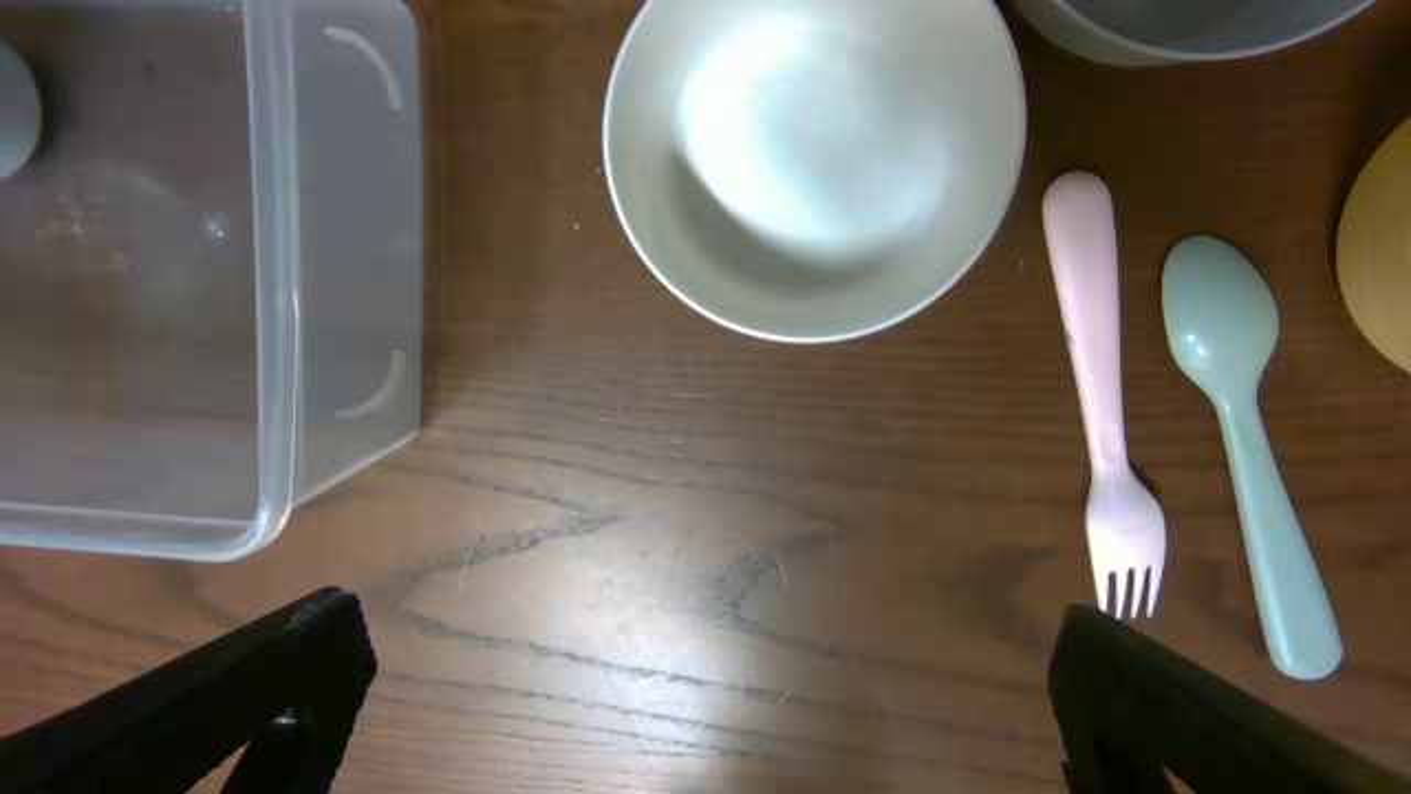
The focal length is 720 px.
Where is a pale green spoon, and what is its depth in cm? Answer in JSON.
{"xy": [1218, 301], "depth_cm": 23.2}
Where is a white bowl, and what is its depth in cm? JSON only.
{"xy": [816, 117], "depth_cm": 24.3}
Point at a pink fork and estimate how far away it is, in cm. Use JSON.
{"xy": [1125, 517], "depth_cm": 24.8}
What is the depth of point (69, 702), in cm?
32.0
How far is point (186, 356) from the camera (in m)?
0.286
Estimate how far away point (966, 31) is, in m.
0.200
